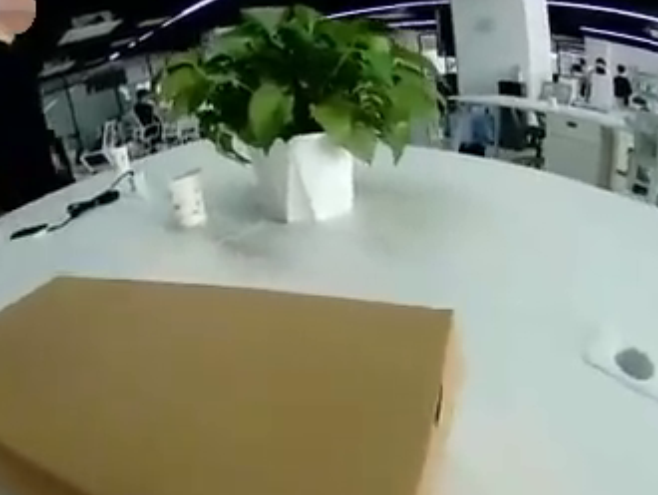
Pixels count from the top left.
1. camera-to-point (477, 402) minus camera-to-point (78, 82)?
-478.2 centimeters
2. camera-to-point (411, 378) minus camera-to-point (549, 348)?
-16.2 centimeters
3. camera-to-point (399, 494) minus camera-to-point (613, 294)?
-28.3 centimeters
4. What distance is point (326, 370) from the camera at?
15.3 centimeters
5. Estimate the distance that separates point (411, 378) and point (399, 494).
5.3 centimeters
